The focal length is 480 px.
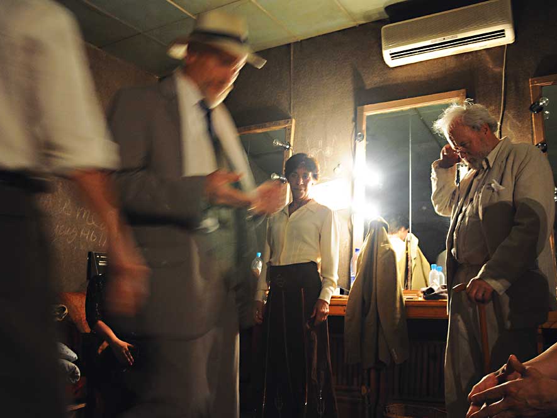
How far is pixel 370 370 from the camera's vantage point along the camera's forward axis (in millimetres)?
3007

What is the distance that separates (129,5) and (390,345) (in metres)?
3.41

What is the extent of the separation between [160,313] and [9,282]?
543mm

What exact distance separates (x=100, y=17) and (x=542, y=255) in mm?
3933

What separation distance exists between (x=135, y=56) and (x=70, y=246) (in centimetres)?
199

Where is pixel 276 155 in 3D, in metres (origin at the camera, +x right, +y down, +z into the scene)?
(-0.02, -0.48, 4.41)

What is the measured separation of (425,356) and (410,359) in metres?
0.11

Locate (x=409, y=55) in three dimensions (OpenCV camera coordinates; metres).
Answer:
(1.04, -1.22, 3.82)

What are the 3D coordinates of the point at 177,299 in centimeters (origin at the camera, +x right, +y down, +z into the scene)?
(-27, 24, 131)

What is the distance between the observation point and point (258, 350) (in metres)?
3.06

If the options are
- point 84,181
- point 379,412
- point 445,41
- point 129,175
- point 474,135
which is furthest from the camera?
point 445,41

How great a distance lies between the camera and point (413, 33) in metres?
3.73

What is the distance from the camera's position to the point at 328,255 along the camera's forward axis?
311 centimetres

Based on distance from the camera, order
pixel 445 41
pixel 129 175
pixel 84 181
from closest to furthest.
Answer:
pixel 84 181
pixel 129 175
pixel 445 41

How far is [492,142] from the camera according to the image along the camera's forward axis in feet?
7.99

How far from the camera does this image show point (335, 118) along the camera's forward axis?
4205 mm

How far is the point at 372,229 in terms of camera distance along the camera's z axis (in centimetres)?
322

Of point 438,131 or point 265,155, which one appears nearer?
point 438,131

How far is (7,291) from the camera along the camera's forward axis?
30.7 inches

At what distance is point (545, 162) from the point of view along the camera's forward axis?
219cm

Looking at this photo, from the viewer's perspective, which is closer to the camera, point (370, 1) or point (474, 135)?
point (474, 135)

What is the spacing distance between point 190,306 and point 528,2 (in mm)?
3569

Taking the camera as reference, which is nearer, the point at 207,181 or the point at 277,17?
the point at 207,181
